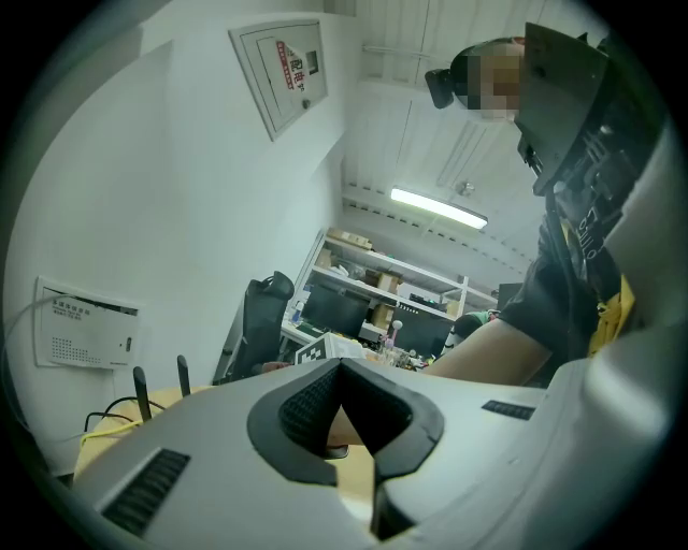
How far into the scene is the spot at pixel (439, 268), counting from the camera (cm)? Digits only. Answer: 270.6
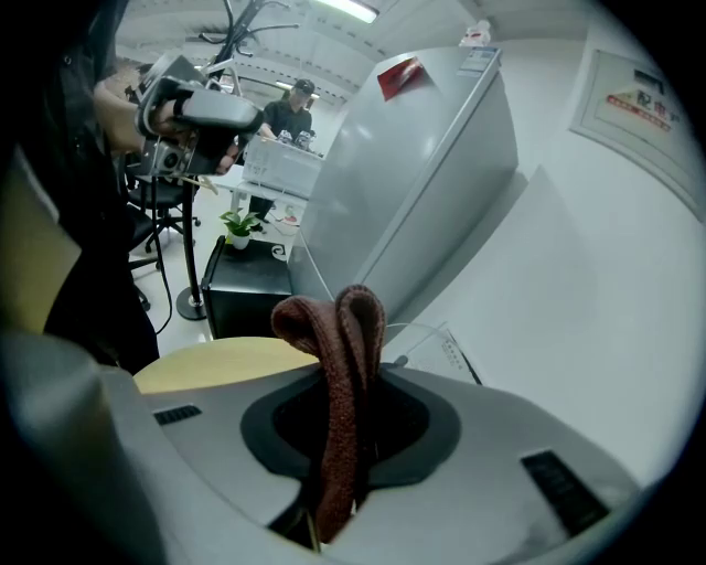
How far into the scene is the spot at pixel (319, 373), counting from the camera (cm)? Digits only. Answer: 8.4
